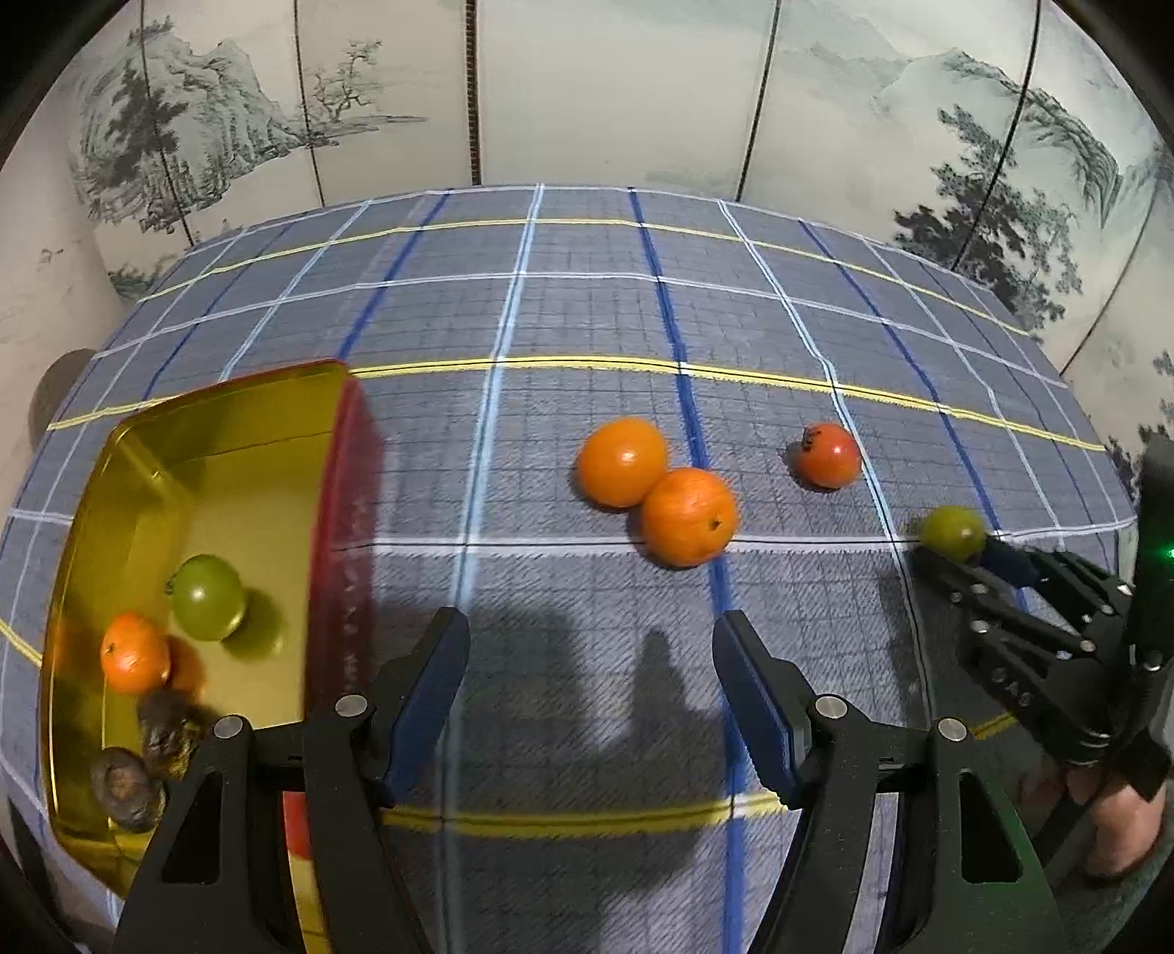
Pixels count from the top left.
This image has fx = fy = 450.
The real-world width of the orange at (690, 511) is close to 0.04 metres.
The depth at the red tomato at (829, 455) is 0.19 metres.
Taking depth into account, the red tomato at (829, 455) and the orange at (690, 511) are 0.08 metres apart.
